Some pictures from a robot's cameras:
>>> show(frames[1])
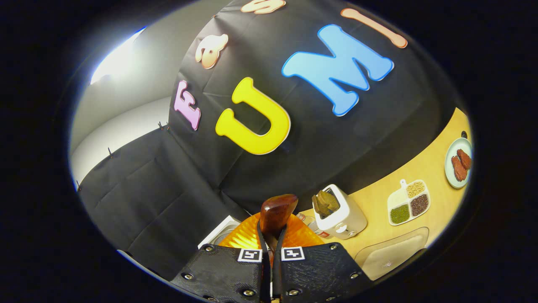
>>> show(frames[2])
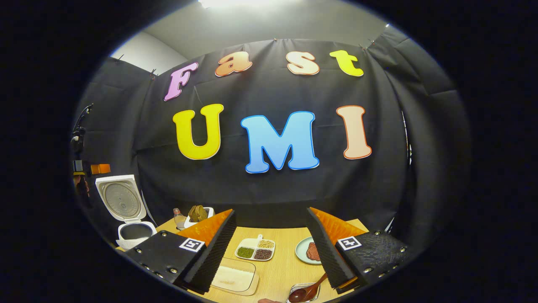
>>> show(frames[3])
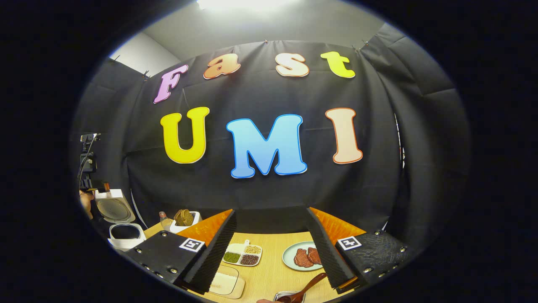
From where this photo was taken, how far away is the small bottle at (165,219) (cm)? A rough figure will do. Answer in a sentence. The camera sees the small bottle at (165,219) at a depth of 39 cm.
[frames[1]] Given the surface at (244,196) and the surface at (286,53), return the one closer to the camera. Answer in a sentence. For the surface at (244,196) versus the surface at (286,53), closer to the camera is the surface at (286,53).
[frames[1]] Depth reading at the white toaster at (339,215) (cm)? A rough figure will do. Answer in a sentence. The camera is separated from the white toaster at (339,215) by 33 cm.
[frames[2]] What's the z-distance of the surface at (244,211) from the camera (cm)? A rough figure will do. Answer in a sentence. The surface at (244,211) has a depth from the camera of 63 cm.
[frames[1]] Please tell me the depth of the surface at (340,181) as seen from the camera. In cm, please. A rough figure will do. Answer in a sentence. The camera is separated from the surface at (340,181) by 53 cm.
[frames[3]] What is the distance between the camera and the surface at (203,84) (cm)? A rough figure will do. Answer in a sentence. The surface at (203,84) lies at roughly 60 cm from the camera.
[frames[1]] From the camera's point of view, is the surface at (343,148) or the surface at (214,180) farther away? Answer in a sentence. Of the pair the surface at (214,180) and the surface at (343,148), the one farther out is the surface at (214,180).
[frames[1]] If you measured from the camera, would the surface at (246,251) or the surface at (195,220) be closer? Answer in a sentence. Measured from the camera, the closer of the surface at (246,251) and the surface at (195,220) is the surface at (246,251).
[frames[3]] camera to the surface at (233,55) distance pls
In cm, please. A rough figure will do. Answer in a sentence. The surface at (233,55) has a depth from the camera of 61 cm.
